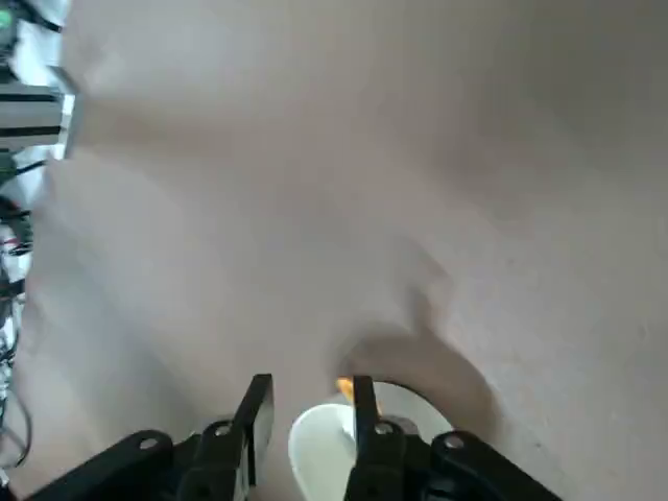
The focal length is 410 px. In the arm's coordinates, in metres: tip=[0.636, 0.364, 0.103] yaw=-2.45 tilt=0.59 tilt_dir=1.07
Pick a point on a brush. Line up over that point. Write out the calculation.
Brush: at (343, 388)
Spot straight below the gripper: (414, 296)
Offset right in the picture ≈ -0.030 m
Offset up in the picture ≈ -0.057 m
Picture right, in the arm's axes = (cos(yaw), sin(yaw)) = (cos(-2.45), sin(-2.45)) = (-0.770, -0.638)
Picture up, in the arm's axes = (-sin(yaw), cos(yaw)) = (0.638, -0.770)
Move = offset right * picture right + offset up * picture up = -0.030 * (-0.770, -0.638) + (-0.057) * (0.638, -0.770) = (-0.013, 0.063) m
New position = tip + move = (0.636, 0.364) + (-0.013, 0.063) = (0.623, 0.427) m
Distance to move = sqrt((-0.013)^2 + 0.063^2) = 0.064 m
Lined up before the move (within 0.02 m)? 0.064 >= 0.02, so no
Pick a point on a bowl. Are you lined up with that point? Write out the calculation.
Bowl: at (319, 445)
Spot straight below the gripper: (414, 296)
Offset right in the picture ≈ -0.052 m
Offset up in the picture ≈ -0.115 m
Picture right, in the arm's axes = (cos(yaw), sin(yaw)) = (cos(-2.45), sin(-2.45)) = (-0.770, -0.638)
Picture up, in the arm's axes = (-sin(yaw), cos(yaw)) = (0.638, -0.770)
Move = offset right * picture right + offset up * picture up = -0.052 * (-0.770, -0.638) + (-0.115) * (0.638, -0.770) = (-0.033, 0.122) m
New position = tip + move = (0.636, 0.364) + (-0.033, 0.122) = (0.603, 0.486) m
Distance to move = sqrt((-0.033)^2 + 0.122^2) = 0.126 m
Lined up (within 0.02 m)? 0.126 >= 0.02, so no
